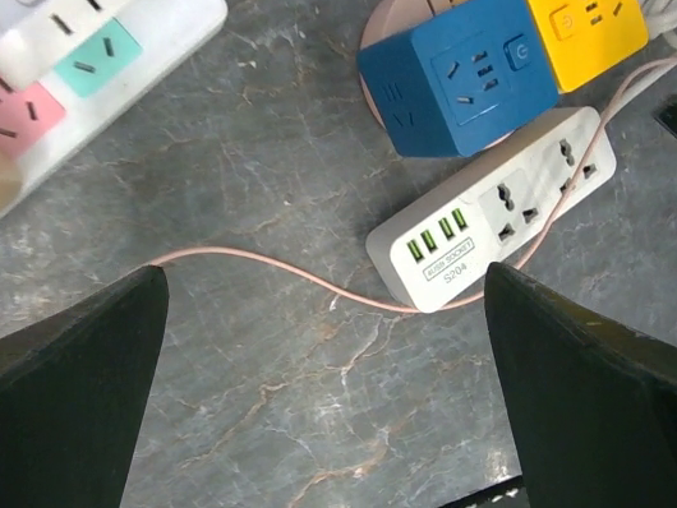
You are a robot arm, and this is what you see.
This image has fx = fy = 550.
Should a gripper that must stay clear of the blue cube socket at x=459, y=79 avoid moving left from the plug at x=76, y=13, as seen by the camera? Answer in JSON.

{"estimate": "no"}

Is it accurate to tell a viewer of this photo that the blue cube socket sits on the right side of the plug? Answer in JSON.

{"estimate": "yes"}

